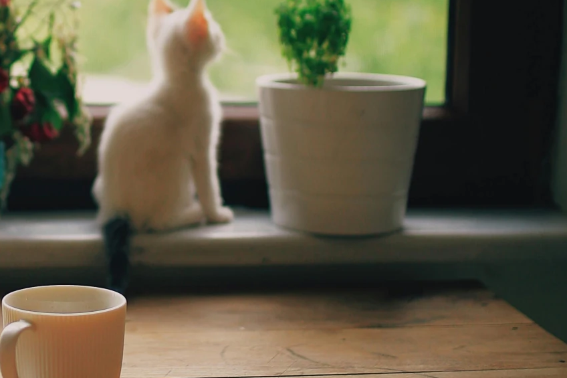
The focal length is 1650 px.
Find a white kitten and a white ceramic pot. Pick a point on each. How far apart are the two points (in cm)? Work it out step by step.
White kitten: at (166, 128), depth ≈ 148.1 cm
White ceramic pot: at (340, 150), depth ≈ 145.9 cm
Difference across the image ≈ 15.4 cm
Depth difference = 148.1 − 145.9 = 2.2 cm
Distance = √(difference across the image² + depth difference²) = √(15.4² + 2.2²) = 15.6 cm
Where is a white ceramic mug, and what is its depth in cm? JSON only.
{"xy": [62, 350], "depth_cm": 110.4}
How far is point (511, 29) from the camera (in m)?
1.588
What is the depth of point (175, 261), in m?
1.467
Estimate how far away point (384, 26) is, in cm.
161.1
